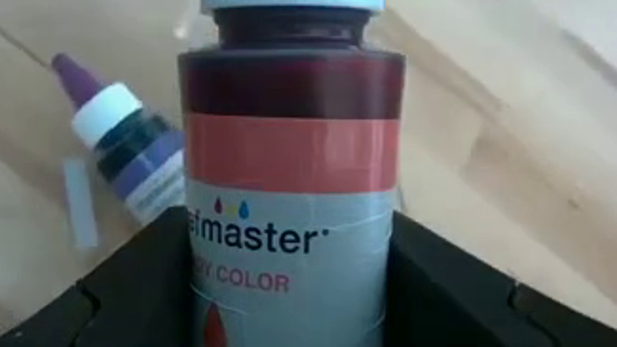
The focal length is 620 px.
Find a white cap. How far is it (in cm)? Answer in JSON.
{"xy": [112, 103], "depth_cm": 24.3}
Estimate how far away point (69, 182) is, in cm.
27.0
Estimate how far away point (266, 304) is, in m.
0.086
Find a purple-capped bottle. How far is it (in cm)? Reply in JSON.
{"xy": [133, 141], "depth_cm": 24.3}
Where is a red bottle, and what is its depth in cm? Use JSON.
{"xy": [291, 91], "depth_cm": 8.3}
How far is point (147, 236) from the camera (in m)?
0.091
